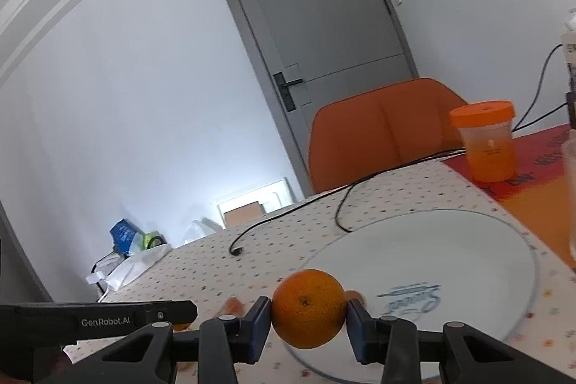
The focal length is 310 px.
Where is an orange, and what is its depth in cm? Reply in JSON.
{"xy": [309, 301], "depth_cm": 12.4}
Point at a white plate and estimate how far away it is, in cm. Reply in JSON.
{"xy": [427, 267], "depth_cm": 27.6}
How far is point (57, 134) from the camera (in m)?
1.65
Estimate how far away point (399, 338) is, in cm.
8.3
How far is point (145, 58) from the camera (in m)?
1.52
